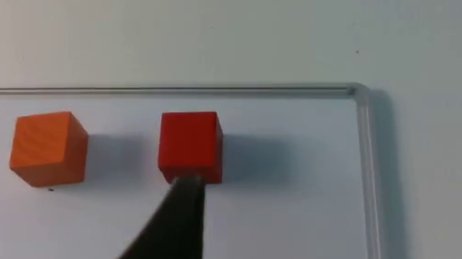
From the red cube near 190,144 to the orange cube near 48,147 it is 12.4 centimetres.
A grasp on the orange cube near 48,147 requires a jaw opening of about 6.9 centimetres.
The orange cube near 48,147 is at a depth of 48.8 centimetres.
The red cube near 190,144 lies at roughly 47.4 centimetres from the camera.
